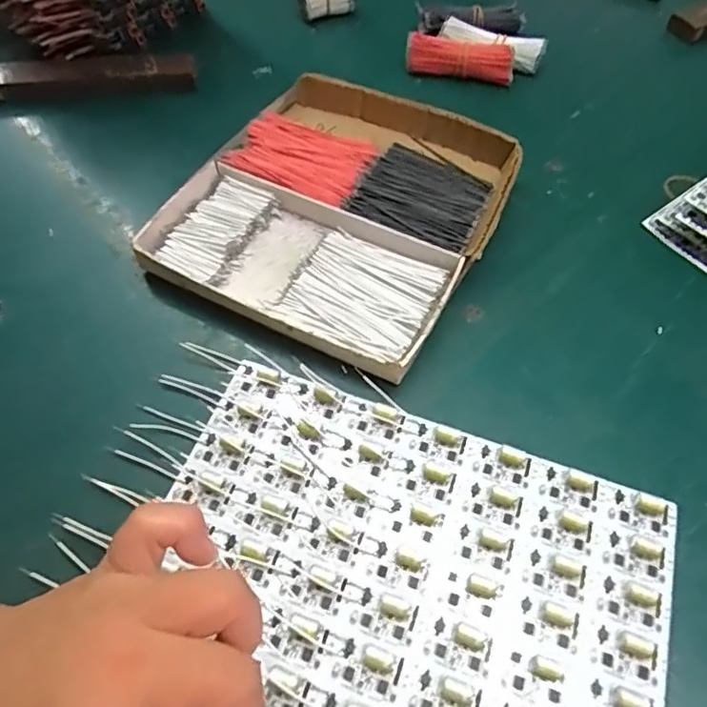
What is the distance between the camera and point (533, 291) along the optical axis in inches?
14.08

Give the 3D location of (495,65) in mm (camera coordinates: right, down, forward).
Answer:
(116, -234, 456)

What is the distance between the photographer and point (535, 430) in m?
0.312

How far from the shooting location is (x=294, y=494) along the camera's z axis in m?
0.287

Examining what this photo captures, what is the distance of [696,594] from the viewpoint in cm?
26.5

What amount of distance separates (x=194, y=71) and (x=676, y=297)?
0.404 m

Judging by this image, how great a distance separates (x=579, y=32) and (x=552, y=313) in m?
0.311

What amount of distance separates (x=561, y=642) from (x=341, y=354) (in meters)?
0.175

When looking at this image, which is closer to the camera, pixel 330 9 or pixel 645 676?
pixel 645 676

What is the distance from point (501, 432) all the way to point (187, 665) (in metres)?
0.195

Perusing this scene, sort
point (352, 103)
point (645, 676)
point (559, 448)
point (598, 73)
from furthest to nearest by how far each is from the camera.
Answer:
point (598, 73), point (352, 103), point (559, 448), point (645, 676)

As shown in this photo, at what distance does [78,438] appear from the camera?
30.3 centimetres

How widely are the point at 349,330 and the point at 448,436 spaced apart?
8.3cm

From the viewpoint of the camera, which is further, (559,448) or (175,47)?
(175,47)

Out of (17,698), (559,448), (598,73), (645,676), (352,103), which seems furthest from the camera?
(598,73)

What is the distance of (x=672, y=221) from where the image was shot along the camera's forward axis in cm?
37.4

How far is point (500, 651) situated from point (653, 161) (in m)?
0.361

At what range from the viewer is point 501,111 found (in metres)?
0.451

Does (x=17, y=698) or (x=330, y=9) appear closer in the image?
(x=17, y=698)

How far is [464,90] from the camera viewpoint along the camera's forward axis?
46.7 cm

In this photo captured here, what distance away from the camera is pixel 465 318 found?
345mm

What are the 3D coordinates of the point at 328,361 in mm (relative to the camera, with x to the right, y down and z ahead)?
(-15, 5, 329)

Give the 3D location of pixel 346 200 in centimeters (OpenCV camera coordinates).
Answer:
(-0.5, -10.3, 37.9)
